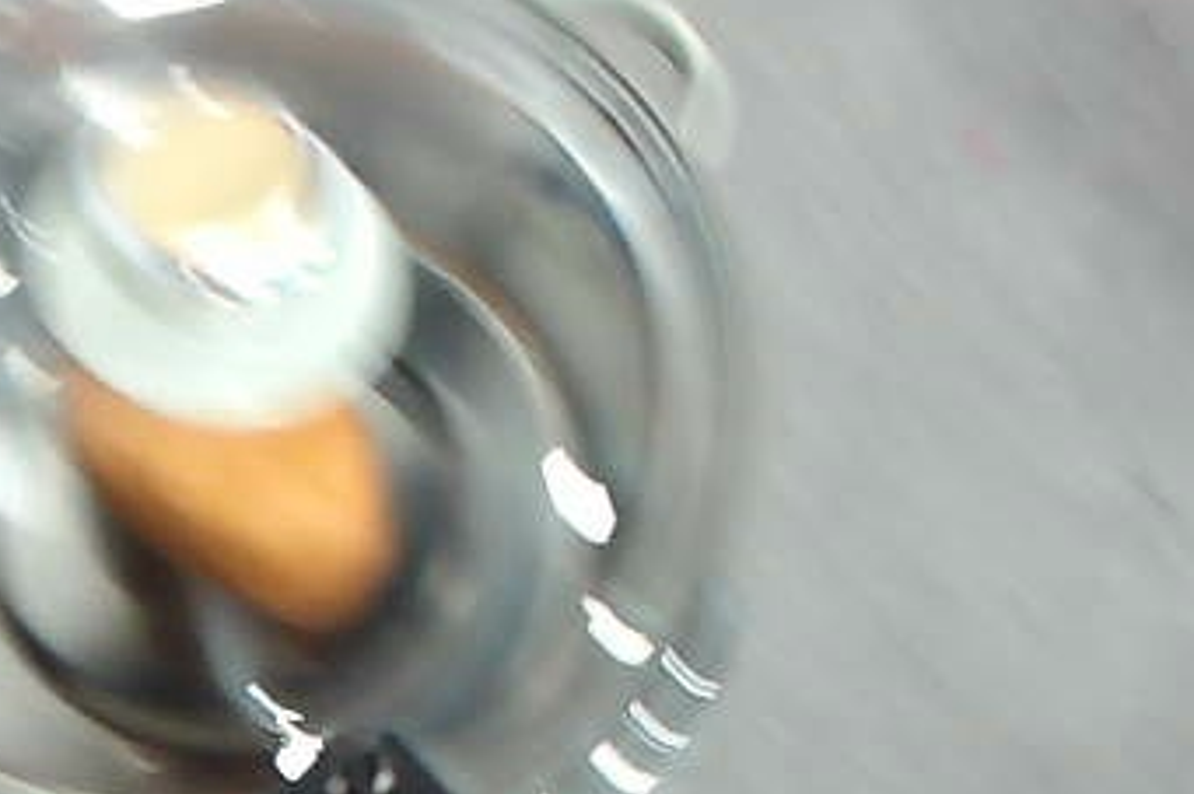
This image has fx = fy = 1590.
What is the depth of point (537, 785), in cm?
31.6
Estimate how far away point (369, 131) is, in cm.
41.3
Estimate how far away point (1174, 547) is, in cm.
49.8
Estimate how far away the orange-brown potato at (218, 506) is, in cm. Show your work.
Actual size ≈ 7.4 cm
Opposite edges: (100, 492), (395, 529)
Size in pixels = √((395 - 100)² + (529 - 492)²) = 297 px
Distance from the camera = focal length × actual size / size in pixels = 1590 × 7.4 / 297 = 39.6 cm
